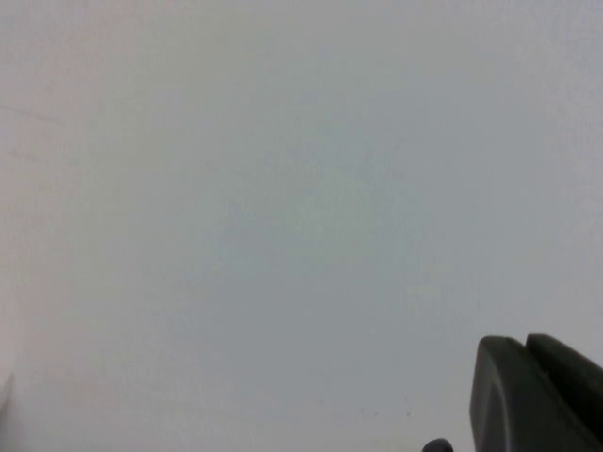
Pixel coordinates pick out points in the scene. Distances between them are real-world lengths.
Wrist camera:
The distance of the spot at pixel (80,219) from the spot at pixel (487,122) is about 477 mm.
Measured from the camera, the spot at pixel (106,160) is 624 mm away.
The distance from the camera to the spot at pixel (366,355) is 707 mm.
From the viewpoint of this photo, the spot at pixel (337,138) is 653 mm away.
